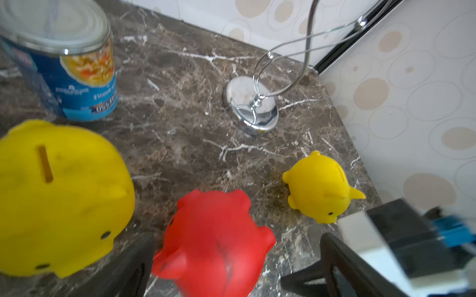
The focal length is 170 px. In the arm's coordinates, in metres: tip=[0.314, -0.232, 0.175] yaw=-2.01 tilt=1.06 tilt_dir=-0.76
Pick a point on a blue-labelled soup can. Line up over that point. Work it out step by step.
Blue-labelled soup can: at (55, 34)
Where the gripper would land: (197, 244)
Error right in the picture ~ -0.150 m
Error up in the picture ~ 0.150 m
Picture right, in the arm's axes = (cos(yaw), sin(yaw)) = (cos(-2.01), sin(-2.01)) = (-0.425, -0.905)
Picture up, in the arm's axes = (-sin(yaw), cos(yaw)) = (0.905, -0.425)
Move = error right * picture right + error up * picture up = -0.150 * (-0.425, -0.905) + 0.150 * (0.905, -0.425) = (0.200, 0.072) m
New position = tip + move = (0.314, -0.232) + (0.200, 0.072) = (0.514, -0.160) m
Length of the move = sqrt(0.200**2 + 0.072**2) = 0.213 m
Already lined up (within 0.02 m)? 0.213 >= 0.02, so no
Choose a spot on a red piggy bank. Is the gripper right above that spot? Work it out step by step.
Red piggy bank: at (212, 255)
Where the gripper would land: (197, 244)
Error right in the picture ~ 0.014 m
Error up in the picture ~ -0.008 m
Picture right, in the arm's axes = (cos(yaw), sin(yaw)) = (cos(-2.01), sin(-2.01)) = (-0.425, -0.905)
Picture up, in the arm's axes = (-sin(yaw), cos(yaw)) = (0.905, -0.425)
Move = error right * picture right + error up * picture up = 0.014 * (-0.425, -0.905) + (-0.008) * (0.905, -0.425) = (-0.013, -0.009) m
New position = tip + move = (0.314, -0.232) + (-0.013, -0.009) = (0.301, -0.241) m
Length of the move = sqrt((-0.013)**2 + (-0.009)**2) = 0.016 m
Lined up (within 0.02 m)? 0.016 < 0.02, so yes
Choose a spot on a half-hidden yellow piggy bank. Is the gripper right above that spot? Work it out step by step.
Half-hidden yellow piggy bank: at (323, 193)
Where the gripper would land: (197, 244)
Error right in the picture ~ 0.209 m
Error up in the picture ~ 0.070 m
Picture right, in the arm's axes = (cos(yaw), sin(yaw)) = (cos(-2.01), sin(-2.01)) = (-0.425, -0.905)
Picture up, in the arm's axes = (-sin(yaw), cos(yaw)) = (0.905, -0.425)
Move = error right * picture right + error up * picture up = 0.209 * (-0.425, -0.905) + 0.070 * (0.905, -0.425) = (-0.025, -0.219) m
New position = tip + move = (0.314, -0.232) + (-0.025, -0.219) = (0.289, -0.451) m
Length of the move = sqrt((-0.025)**2 + (-0.219)**2) = 0.220 m
Lined up (within 0.02 m)? 0.220 >= 0.02, so no
